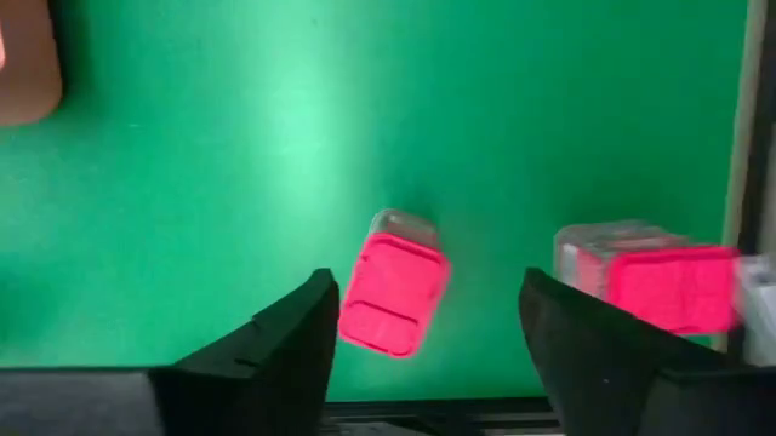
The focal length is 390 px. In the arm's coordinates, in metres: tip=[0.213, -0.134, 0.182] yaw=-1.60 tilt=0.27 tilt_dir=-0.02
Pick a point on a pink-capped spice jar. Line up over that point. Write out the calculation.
Pink-capped spice jar: pixel (400, 277)
Spot straight below the gripper: (412, 244)
Offset right in the image ≈ -0.007 m
Offset up in the image ≈ -0.017 m
Image right, in the arm's axes = (cos(yaw), sin(yaw)) = (cos(-1.60), sin(-1.60)) = (-0.029, -1.000)
Image up, in the arm's axes = (-sin(yaw), cos(yaw)) = (1.000, -0.029)
Move = offset right * image right + offset up * image up = -0.007 * (-0.029, -1.000) + (-0.017) * (1.000, -0.029) = (-0.017, 0.007) m
New position = tip + move = (0.213, -0.134) + (-0.017, 0.007) = (0.196, -0.127) m
Length of the move = sqrt((-0.017)^2 + 0.007^2) = 0.018 m
Already lined up (within 0.02 m)? 0.018 < 0.02, so yes
